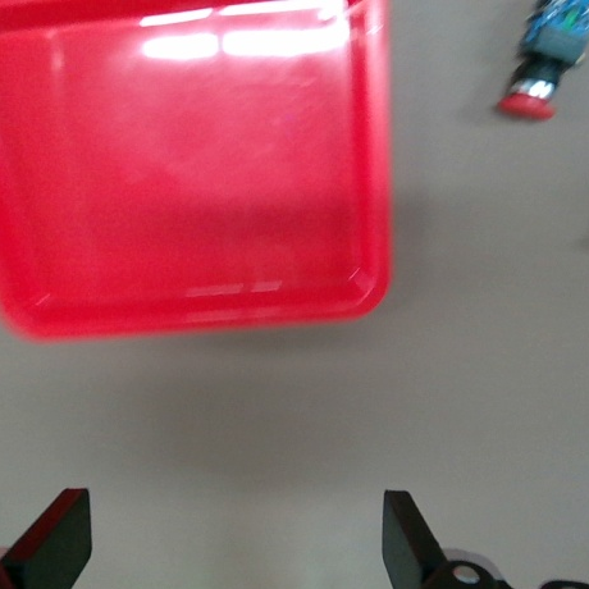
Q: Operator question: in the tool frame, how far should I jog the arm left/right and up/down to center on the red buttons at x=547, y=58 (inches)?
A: Aligning the claw with the red buttons at x=547, y=58 in the gripper frame takes 8 in right and 9 in up.
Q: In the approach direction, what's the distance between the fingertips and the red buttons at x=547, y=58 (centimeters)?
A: 20 cm more.
